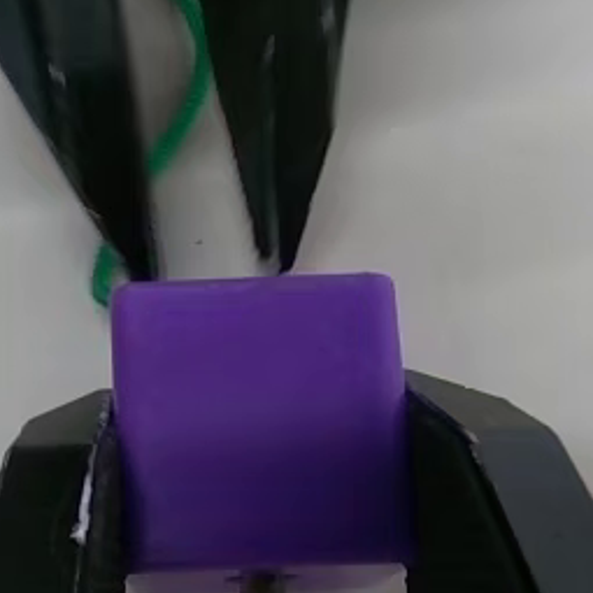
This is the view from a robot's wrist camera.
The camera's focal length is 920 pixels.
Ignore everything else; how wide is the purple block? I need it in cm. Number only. 2.7
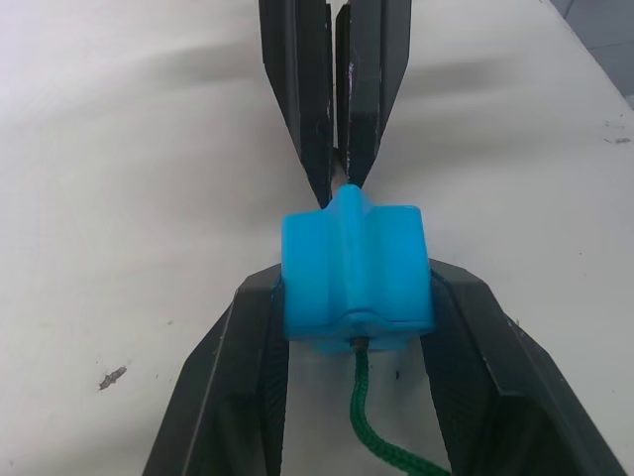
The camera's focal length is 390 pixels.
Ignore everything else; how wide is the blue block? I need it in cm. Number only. 3.0
